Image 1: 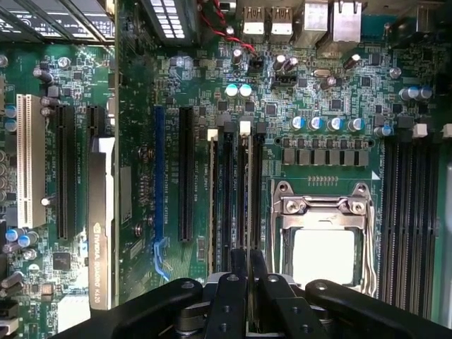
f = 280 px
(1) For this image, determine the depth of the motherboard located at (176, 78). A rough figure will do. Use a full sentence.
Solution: The motherboard located at (176, 78) lies at roughly 19 cm from the camera.
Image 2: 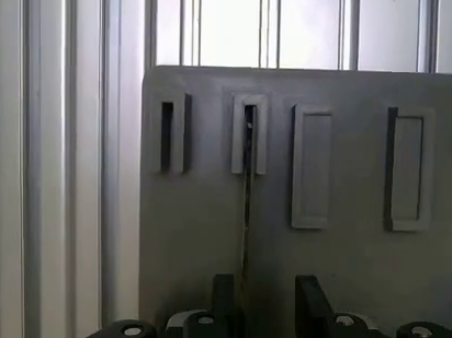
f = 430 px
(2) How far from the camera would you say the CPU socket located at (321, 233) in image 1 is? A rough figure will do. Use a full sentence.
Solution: Along the camera's viewing axis, the CPU socket located at (321, 233) in image 1 is 19 cm out.
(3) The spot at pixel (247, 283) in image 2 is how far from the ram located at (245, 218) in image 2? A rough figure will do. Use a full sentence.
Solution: The Euclidean distance from the ram located at (245, 218) in image 2 to the spot at pixel (247, 283) in image 2 measures 3 cm.
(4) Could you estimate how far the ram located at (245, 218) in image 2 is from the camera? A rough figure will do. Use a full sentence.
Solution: The image puts the ram located at (245, 218) in image 2 at a depth of 21 cm.
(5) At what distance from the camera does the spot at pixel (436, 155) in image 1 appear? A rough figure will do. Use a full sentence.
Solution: The spot at pixel (436, 155) in image 1 sits 19 cm from the camera.
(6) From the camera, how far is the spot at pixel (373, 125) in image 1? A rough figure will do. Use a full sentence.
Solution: The distance from the camera to the spot at pixel (373, 125) in image 1 is 19 cm.
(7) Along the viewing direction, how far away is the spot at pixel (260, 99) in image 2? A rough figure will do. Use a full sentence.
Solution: Measured from the camera, the spot at pixel (260, 99) in image 2 is 18 cm away.
